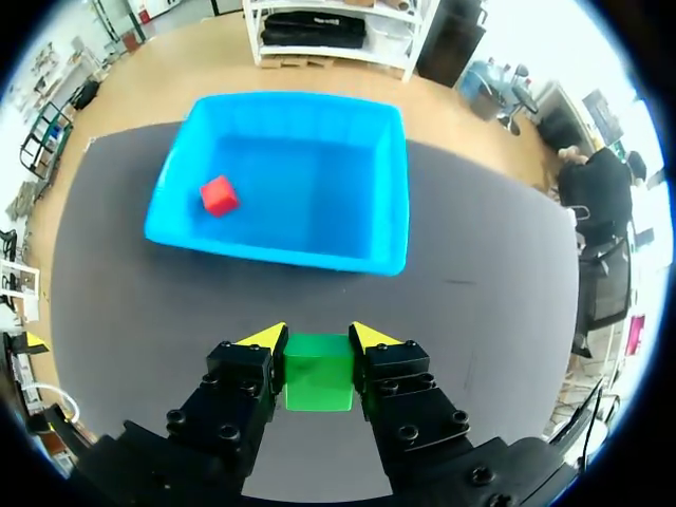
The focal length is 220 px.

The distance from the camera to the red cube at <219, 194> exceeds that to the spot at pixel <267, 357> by 12.9 centimetres.
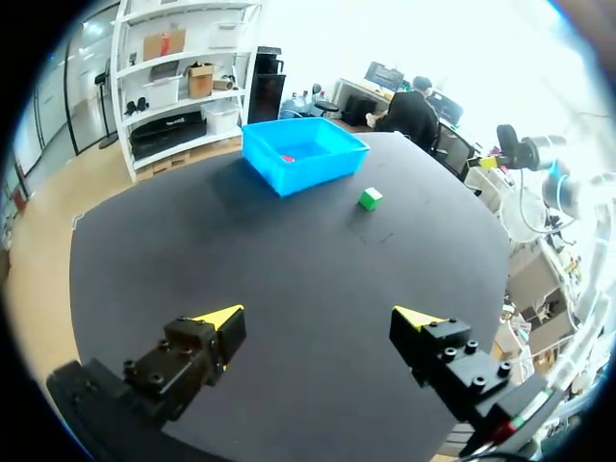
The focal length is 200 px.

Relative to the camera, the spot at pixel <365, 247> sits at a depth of 31.5 centimetres.
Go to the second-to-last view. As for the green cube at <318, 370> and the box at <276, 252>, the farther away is the box.
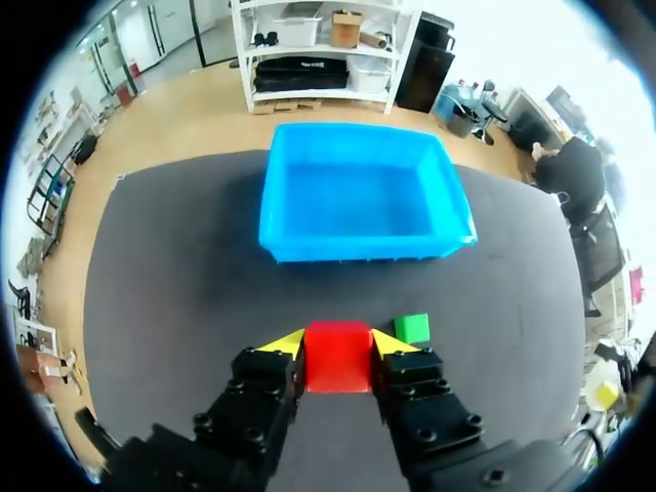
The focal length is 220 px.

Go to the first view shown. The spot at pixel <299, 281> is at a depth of 22.6 centimetres.
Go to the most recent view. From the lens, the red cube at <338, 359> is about 9.3 centimetres away.
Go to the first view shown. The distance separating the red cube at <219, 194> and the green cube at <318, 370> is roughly 18.9 centimetres.
